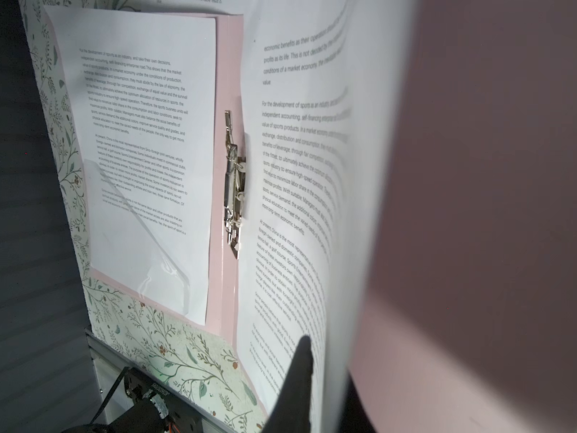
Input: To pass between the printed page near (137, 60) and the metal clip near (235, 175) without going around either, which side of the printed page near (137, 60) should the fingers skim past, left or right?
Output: right
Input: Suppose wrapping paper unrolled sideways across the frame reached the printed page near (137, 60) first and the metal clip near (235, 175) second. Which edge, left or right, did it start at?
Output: left
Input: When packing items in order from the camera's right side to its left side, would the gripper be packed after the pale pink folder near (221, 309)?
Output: no
